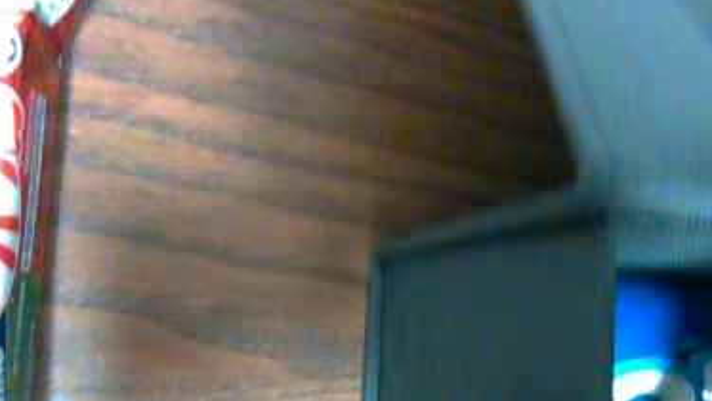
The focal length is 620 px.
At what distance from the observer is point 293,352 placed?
141mm

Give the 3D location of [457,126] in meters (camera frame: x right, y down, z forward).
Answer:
(0.027, -0.019, 0.162)

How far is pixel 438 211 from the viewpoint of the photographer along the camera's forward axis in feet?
0.515

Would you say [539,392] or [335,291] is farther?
[335,291]

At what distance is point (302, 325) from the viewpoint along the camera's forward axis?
14.3 cm

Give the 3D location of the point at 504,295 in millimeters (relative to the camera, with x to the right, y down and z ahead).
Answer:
(24, 15, 97)

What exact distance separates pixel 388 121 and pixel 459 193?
0.085 ft

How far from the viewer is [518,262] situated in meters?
0.095

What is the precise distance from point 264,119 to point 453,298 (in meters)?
0.063

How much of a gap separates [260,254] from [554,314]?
2.96 inches

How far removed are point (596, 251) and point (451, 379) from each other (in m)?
0.042

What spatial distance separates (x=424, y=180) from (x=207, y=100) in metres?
0.055

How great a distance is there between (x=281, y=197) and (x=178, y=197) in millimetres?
22

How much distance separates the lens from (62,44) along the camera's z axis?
0.132m

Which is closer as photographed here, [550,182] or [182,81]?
[182,81]

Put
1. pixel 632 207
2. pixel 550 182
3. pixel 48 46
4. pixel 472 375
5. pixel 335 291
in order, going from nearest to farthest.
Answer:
pixel 632 207
pixel 472 375
pixel 48 46
pixel 335 291
pixel 550 182

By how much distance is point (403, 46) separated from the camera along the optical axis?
16.0 cm

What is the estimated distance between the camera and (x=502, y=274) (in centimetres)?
9.8

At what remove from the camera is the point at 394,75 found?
0.158 meters

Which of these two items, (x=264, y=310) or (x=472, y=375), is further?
(x=264, y=310)

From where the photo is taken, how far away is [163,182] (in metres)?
0.138

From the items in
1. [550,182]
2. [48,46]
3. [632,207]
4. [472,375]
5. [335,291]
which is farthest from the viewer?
[550,182]

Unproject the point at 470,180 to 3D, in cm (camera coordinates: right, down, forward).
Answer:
(3.0, -0.5, 16.1)
